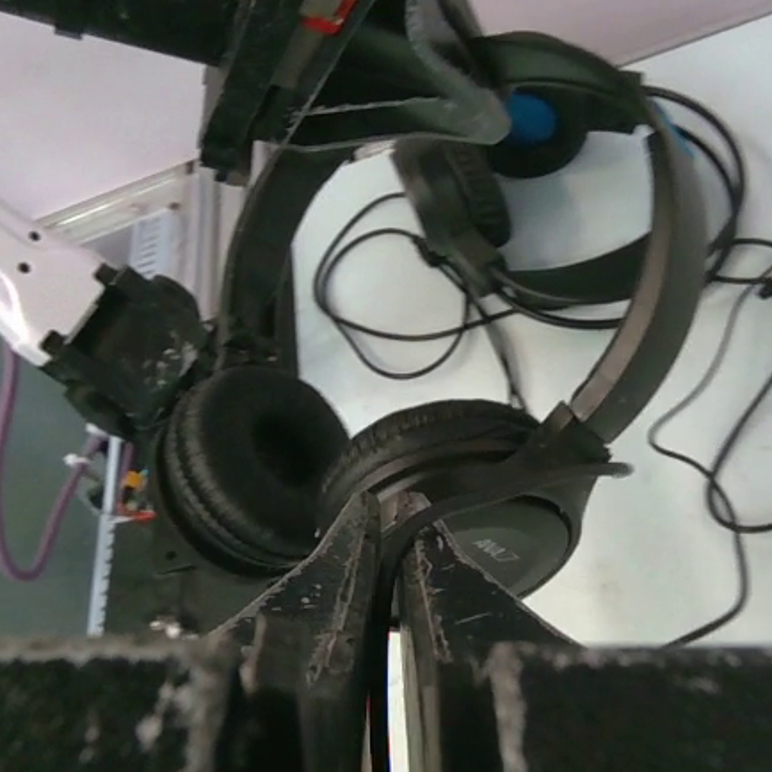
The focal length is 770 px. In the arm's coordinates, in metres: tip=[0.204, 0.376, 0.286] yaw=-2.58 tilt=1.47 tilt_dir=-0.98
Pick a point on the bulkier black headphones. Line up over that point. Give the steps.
Bulkier black headphones: at (260, 470)
Going straight down, the gripper lands at: (579, 747)
Error right in the picture: about -0.065 m
Error up in the picture: about 0.053 m
Picture right, in the arm's axes = (cos(yaw), sin(yaw)) = (cos(-2.58), sin(-2.58)) = (-0.846, -0.533)
Picture up, in the arm's axes = (-sin(yaw), cos(yaw)) = (0.533, -0.846)
Move = error right * picture right + error up * picture up = -0.065 * (-0.846, -0.533) + 0.053 * (0.533, -0.846) = (0.083, -0.010) m
Goal = tip + move = (0.204, 0.376) + (0.083, -0.010) = (0.287, 0.366) m
Length of the move = sqrt(0.083^2 + (-0.010)^2) = 0.084 m
Lined up already (within 0.02 m)? 0.084 >= 0.02, so no
